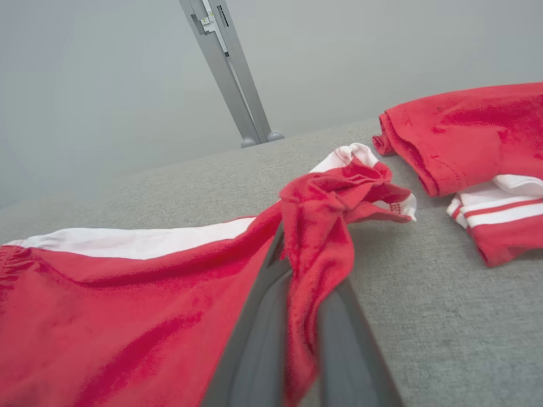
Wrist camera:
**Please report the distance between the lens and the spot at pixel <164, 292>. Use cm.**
18.5 cm

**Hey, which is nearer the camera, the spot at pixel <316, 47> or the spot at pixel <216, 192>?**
the spot at pixel <216, 192>

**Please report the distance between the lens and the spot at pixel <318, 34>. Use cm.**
51.4 cm

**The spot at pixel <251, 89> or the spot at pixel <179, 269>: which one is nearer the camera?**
the spot at pixel <179, 269>

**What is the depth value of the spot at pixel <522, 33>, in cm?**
45.7 cm

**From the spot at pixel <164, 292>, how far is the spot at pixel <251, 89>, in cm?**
51.4 cm

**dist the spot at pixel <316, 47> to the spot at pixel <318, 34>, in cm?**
2.2 cm

